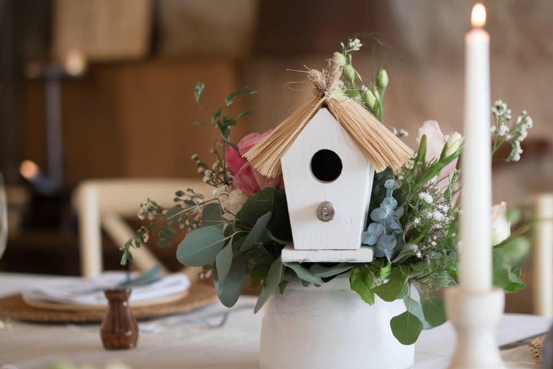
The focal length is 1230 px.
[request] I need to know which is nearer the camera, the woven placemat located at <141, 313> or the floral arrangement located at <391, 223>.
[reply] The floral arrangement
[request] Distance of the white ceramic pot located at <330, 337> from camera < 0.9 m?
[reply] No
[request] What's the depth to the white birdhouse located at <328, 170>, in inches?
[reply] 55 in
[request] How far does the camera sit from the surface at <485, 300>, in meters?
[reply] 1.03 m
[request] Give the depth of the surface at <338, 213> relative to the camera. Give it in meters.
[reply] 1.34 m
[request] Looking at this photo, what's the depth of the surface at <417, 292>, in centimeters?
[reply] 138 cm
